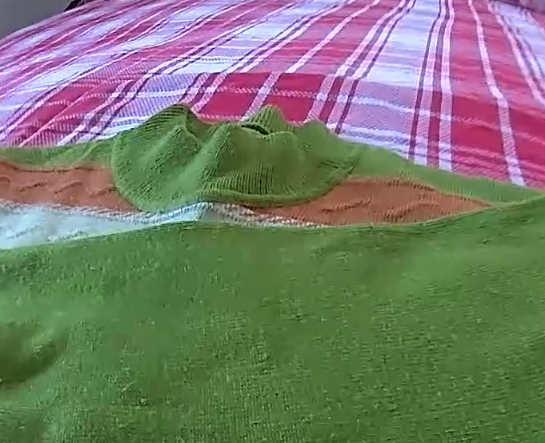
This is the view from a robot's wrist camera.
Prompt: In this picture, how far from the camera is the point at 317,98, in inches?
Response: 12.6 in.

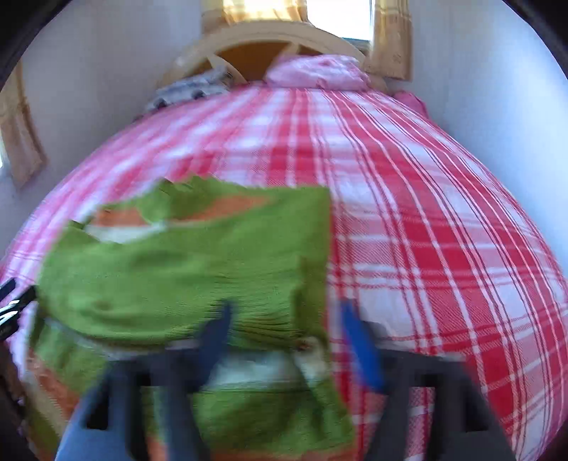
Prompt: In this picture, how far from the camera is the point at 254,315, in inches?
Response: 5.1 in.

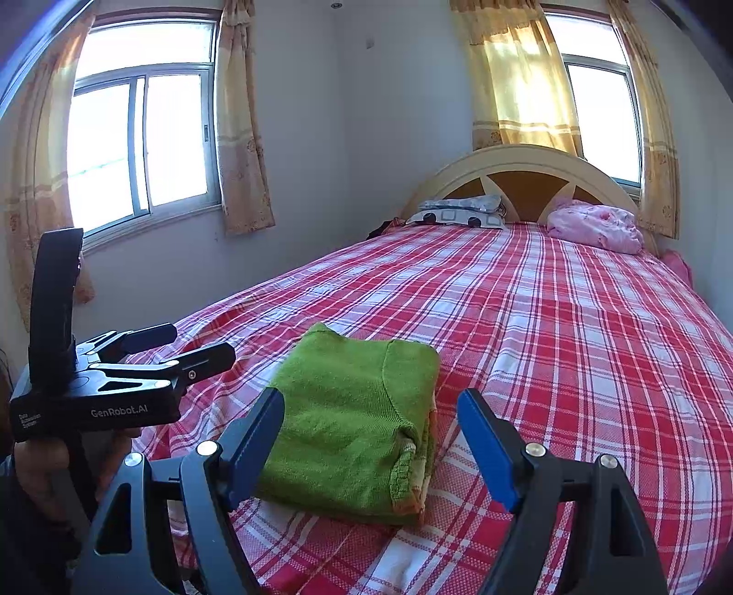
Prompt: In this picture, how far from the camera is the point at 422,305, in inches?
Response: 22.0 in.

